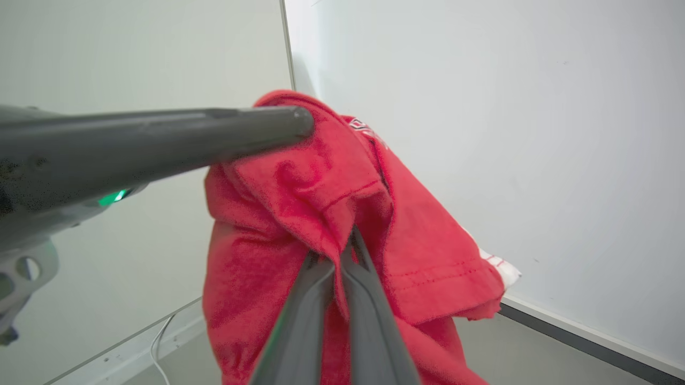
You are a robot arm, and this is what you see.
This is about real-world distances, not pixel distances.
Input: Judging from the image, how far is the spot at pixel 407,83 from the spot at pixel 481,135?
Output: I get 0.204 m.
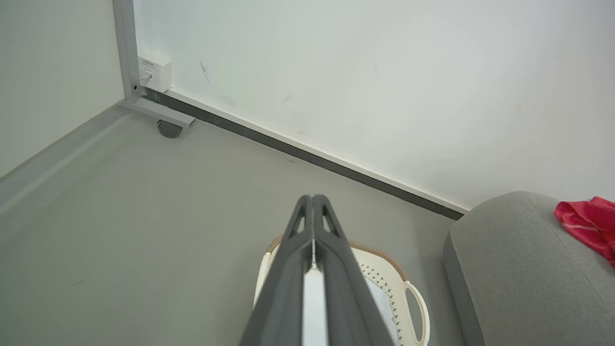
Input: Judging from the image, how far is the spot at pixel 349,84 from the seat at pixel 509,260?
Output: I get 0.583 m.
